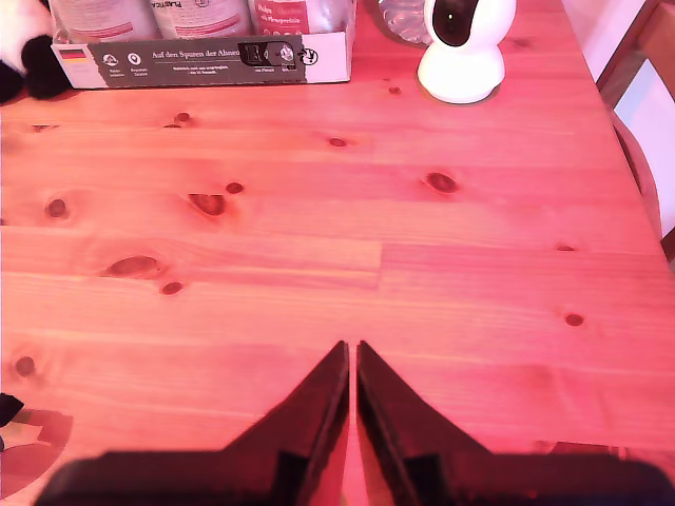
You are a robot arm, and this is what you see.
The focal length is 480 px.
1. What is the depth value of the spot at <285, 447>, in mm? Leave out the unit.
79
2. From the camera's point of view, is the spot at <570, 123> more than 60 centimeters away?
Nope.
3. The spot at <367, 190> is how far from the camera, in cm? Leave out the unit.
40
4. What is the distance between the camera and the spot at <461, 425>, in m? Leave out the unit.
0.27
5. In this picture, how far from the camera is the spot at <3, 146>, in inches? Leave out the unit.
19
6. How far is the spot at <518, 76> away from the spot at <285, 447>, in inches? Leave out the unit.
20
